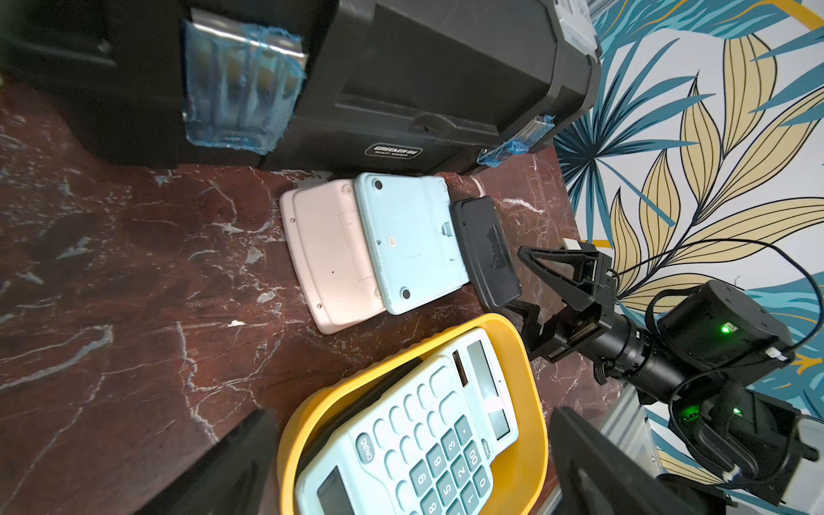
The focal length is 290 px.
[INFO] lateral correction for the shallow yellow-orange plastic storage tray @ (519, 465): Right.
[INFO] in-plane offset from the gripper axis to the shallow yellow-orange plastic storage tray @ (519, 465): Right: 109 millimetres / down: 220 millimetres.
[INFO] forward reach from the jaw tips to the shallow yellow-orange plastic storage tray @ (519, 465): 108 millimetres.
